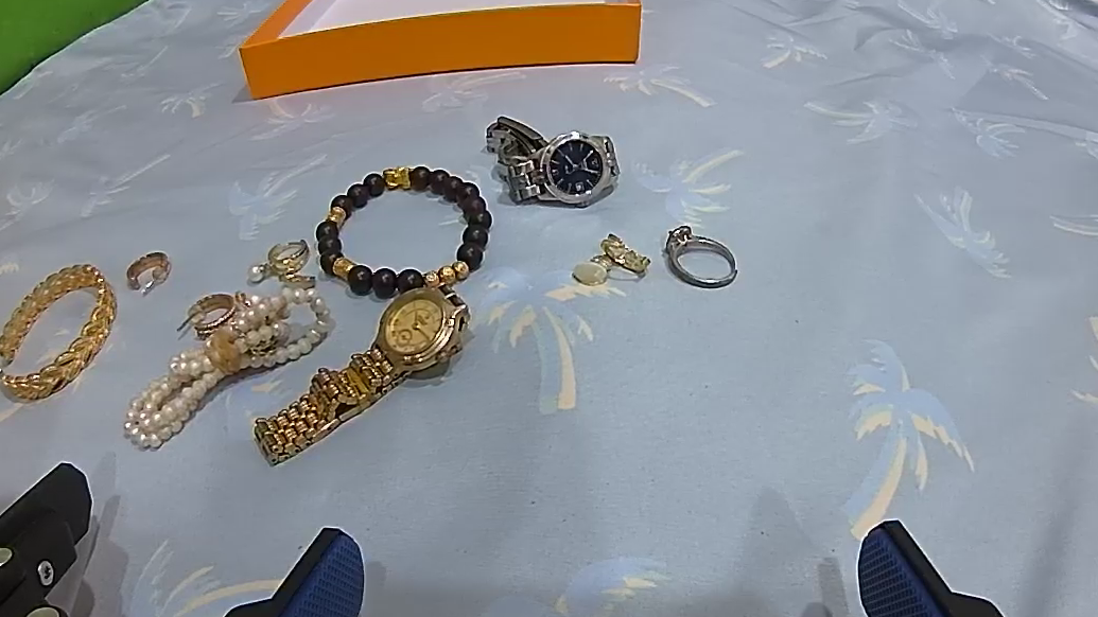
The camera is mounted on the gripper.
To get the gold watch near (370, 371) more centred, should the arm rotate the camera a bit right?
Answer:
No.
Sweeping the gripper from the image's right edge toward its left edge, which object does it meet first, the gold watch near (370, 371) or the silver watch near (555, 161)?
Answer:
The silver watch.
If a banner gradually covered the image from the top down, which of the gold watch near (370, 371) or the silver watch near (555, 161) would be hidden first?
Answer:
The silver watch.
